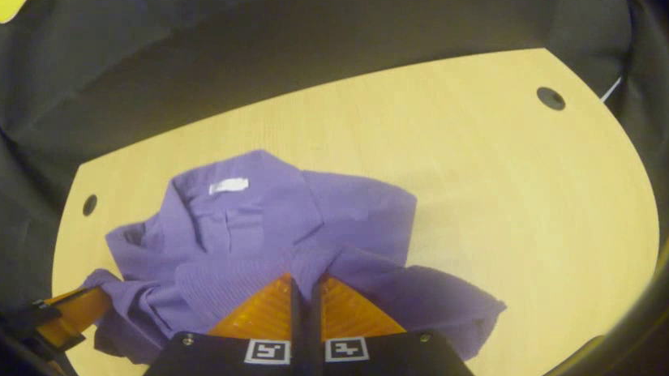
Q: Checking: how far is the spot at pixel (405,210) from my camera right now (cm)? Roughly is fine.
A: Depth: 26 centimetres.
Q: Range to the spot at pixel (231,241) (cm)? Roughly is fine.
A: Maybe 28 centimetres.
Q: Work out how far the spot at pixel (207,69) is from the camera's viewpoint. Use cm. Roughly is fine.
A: The spot at pixel (207,69) sits about 32 centimetres away.
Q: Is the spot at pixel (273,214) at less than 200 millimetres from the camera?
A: No
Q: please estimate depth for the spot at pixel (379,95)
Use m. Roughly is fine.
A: It's roughly 0.37 metres from the lens.
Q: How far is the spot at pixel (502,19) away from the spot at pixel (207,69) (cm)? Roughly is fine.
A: Approximately 51 centimetres.
